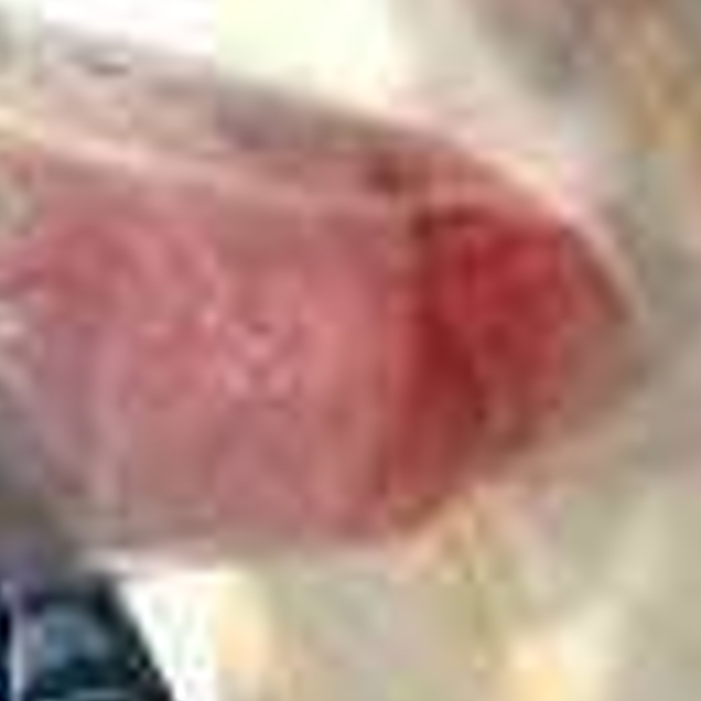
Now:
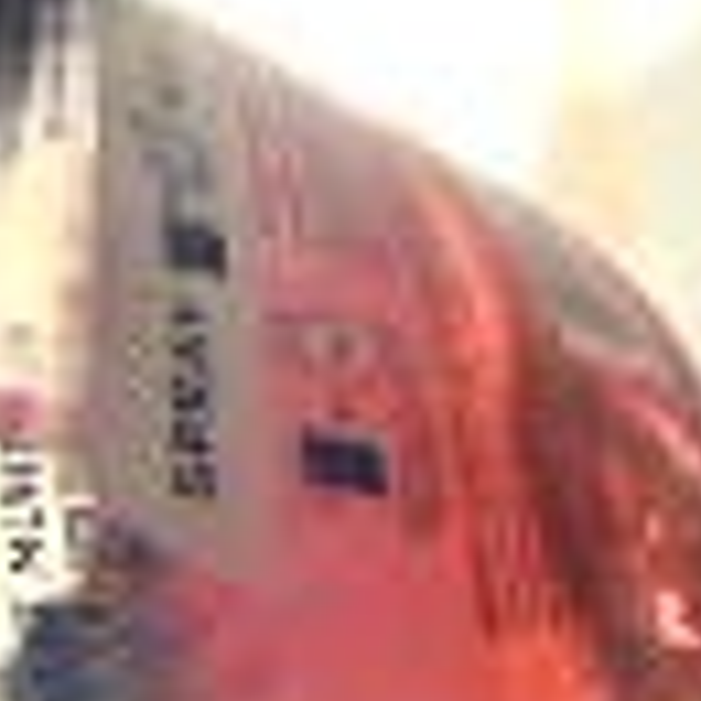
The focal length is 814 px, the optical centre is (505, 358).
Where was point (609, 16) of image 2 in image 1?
out of view
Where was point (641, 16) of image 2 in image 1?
out of view
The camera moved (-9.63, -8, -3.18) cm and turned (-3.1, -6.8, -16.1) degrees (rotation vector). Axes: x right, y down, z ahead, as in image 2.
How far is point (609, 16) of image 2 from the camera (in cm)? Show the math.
Match in image 1: out of view, so can't triangulate
Estimated depth ≈ 26.8 cm
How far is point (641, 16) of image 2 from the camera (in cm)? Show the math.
Match in image 1: out of view, so can't triangulate
Estimated depth ≈ 25.8 cm
